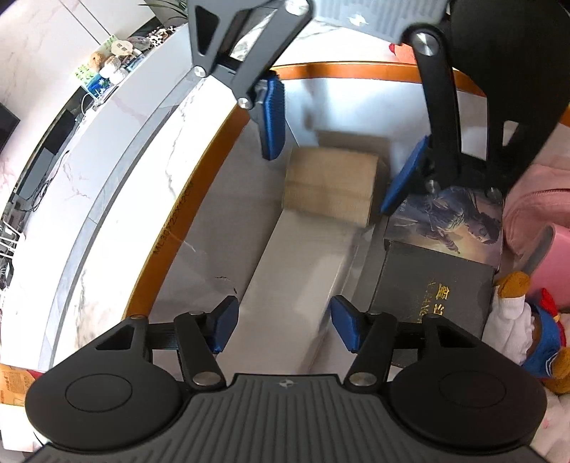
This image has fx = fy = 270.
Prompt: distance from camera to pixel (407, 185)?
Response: 123 mm

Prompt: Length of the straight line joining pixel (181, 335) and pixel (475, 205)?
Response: 186 mm

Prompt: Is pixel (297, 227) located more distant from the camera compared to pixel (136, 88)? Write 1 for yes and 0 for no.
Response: 0

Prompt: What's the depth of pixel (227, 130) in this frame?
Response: 136 mm

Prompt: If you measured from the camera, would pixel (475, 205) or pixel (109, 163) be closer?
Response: Pixel (475, 205)

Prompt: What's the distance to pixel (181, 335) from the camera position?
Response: 80 mm

